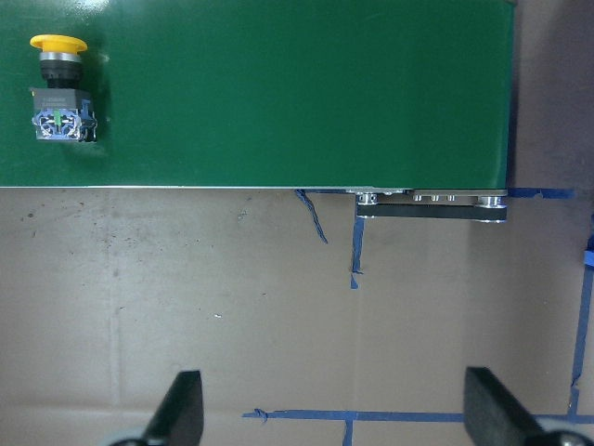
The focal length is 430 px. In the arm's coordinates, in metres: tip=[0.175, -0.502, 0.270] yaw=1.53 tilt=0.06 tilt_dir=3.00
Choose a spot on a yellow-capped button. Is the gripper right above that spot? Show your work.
Yellow-capped button: at (48, 42)
Where the gripper would land: (310, 265)
Gap right in the image: about -0.197 m
Gap up in the image: about 0.192 m
Image right, in the arm's axes = (cos(yaw), sin(yaw)) = (cos(1.53), sin(1.53)) = (0.041, 0.999)
Image up, in the arm's axes = (-sin(yaw), cos(yaw)) = (-0.999, 0.041)
Move = gap right * image right + gap up * image up = -0.197 * (0.041, 0.999) + 0.192 * (-0.999, 0.041) = (-0.200, -0.189) m
New position = tip + move = (0.175, -0.502) + (-0.200, -0.189) = (-0.025, -0.691) m
Length of the move = sqrt((-0.200)^2 + (-0.189)^2) = 0.275 m
Lined up (within 0.02 m)? 0.275 >= 0.02, so no
